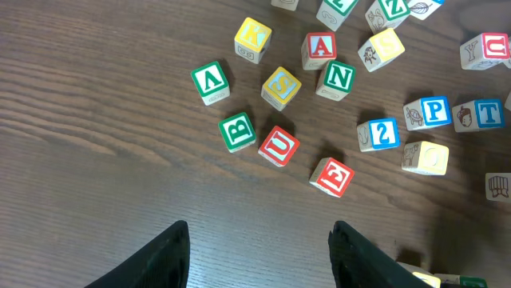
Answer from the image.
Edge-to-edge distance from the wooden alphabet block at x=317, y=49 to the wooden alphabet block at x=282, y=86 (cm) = 2.5
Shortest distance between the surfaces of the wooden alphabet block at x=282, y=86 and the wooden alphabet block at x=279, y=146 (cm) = 2.0
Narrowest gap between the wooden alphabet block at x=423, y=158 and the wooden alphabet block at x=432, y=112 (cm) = 1.4
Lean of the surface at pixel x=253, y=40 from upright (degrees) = 87
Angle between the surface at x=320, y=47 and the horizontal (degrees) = 1
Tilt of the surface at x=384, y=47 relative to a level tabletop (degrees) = 3
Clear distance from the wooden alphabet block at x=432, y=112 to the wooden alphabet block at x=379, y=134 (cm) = 2.8
